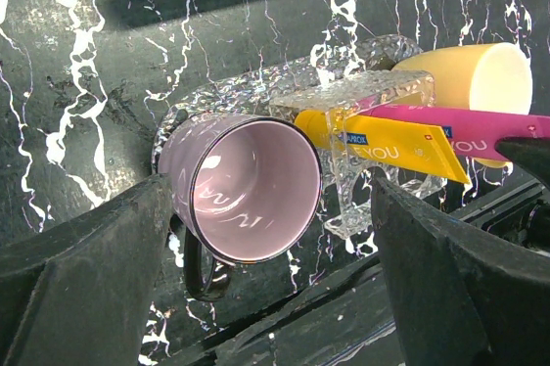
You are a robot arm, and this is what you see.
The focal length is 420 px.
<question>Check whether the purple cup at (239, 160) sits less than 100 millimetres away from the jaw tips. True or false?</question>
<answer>False</answer>
